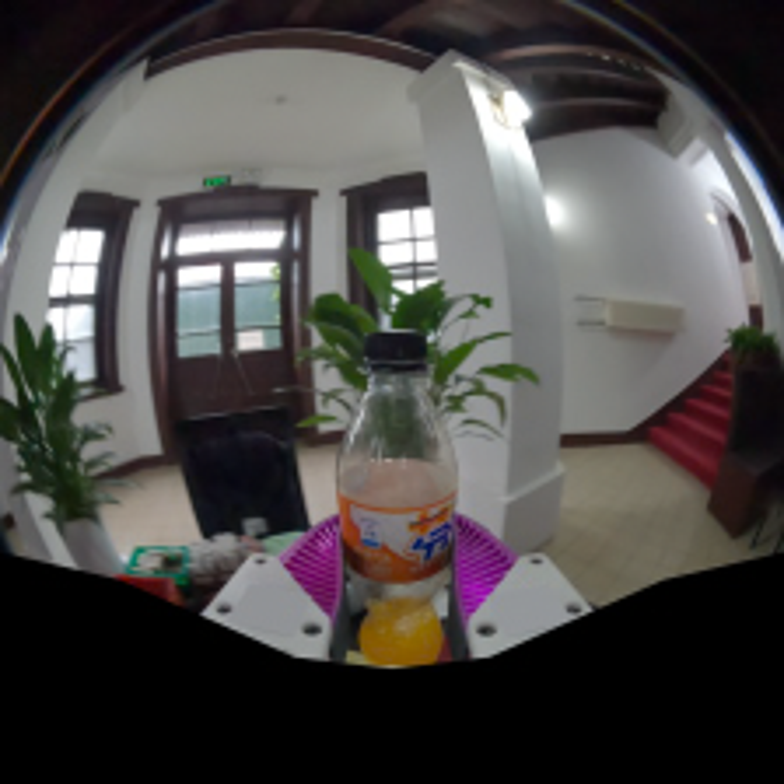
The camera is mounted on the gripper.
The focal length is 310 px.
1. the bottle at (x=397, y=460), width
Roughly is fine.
4cm.
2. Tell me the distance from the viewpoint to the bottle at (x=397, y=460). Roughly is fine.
10cm.
